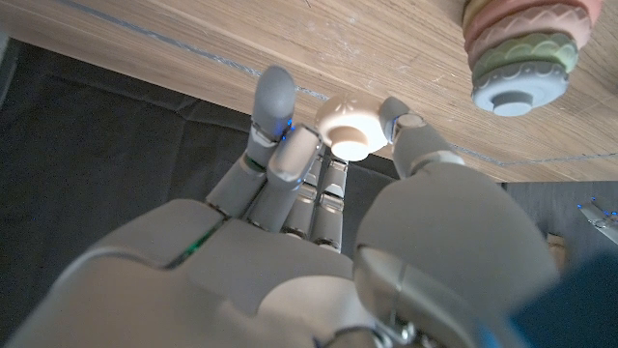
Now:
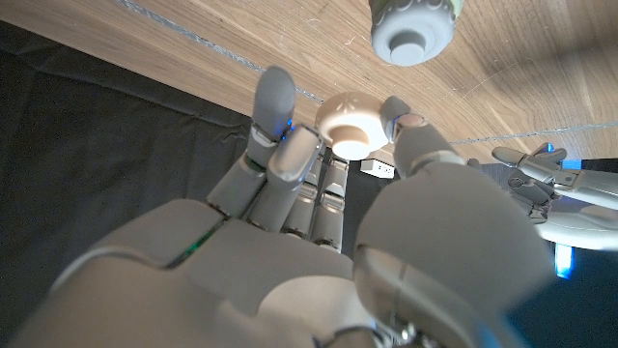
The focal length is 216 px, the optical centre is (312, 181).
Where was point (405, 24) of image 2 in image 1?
[511, 87]
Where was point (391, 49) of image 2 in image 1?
[494, 104]
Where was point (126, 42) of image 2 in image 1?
[243, 94]
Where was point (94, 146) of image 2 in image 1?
[216, 172]
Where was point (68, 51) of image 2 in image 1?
[203, 104]
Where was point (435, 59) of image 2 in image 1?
hidden
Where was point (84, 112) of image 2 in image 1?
[211, 147]
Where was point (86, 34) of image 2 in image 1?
[218, 92]
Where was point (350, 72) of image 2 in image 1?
[434, 102]
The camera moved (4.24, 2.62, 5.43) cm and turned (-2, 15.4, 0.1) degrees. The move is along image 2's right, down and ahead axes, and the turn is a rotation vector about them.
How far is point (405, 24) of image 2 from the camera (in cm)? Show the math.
Match in image 1: (511, 87)
Lens distortion: small, but non-square pixels can throw off triangulation
Depth: about 15.3 cm
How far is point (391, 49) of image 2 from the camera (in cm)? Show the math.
Match in image 1: (494, 104)
Lens distortion: small, but non-square pixels can throw off triangulation
Depth: about 17.0 cm
